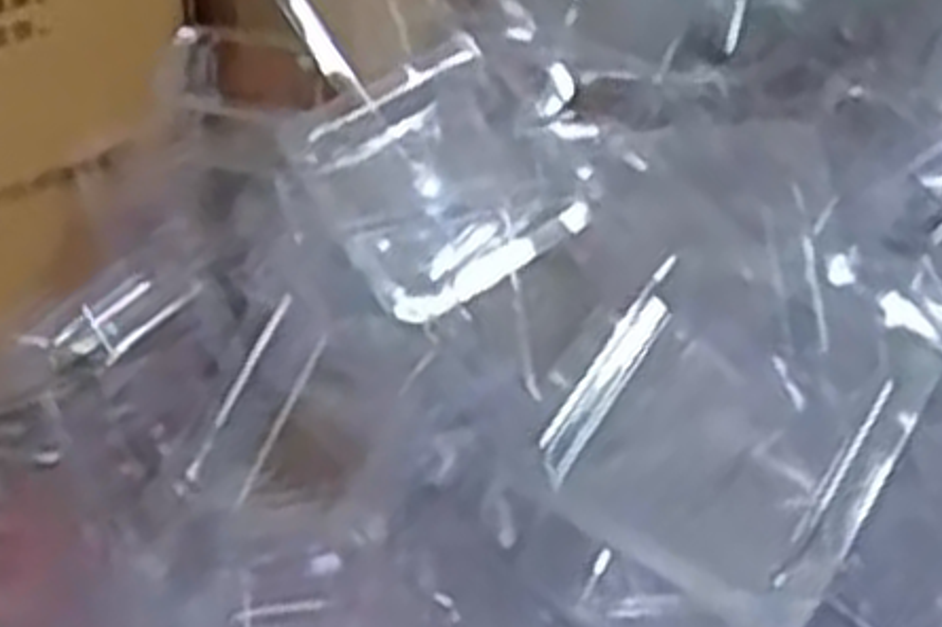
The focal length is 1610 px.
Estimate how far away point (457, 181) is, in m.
0.502
